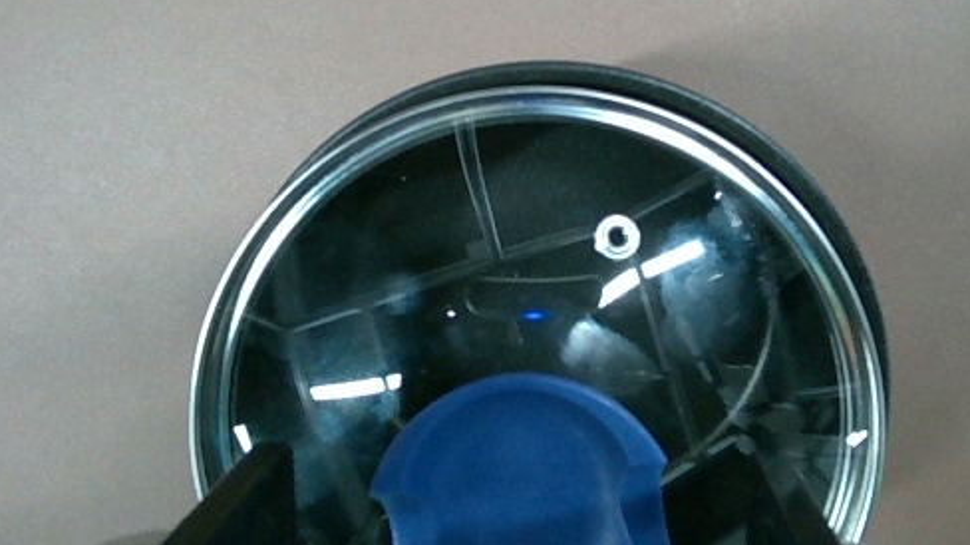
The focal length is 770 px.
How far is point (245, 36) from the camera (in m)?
0.264
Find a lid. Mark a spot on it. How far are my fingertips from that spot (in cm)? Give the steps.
Where the fingertips would meet: at (522, 495), depth ≈ 16.4 cm
Lid: at (575, 223), depth ≈ 19.7 cm
Ahead = object depth - fingertip depth = 19.7 - 16.4 = 3.3 cm
Right of the fingertips ≈ 1.2 cm
Down from the fingertips ≈ -5.7 cm
Total distance = sqrt(ahead^2 + right^2 + down^2) = sqrt(3.3^2 + 1.2^2 + (-5.7)^2) = 6.7 cm
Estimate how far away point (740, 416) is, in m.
0.201
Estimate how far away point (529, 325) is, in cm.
19.8
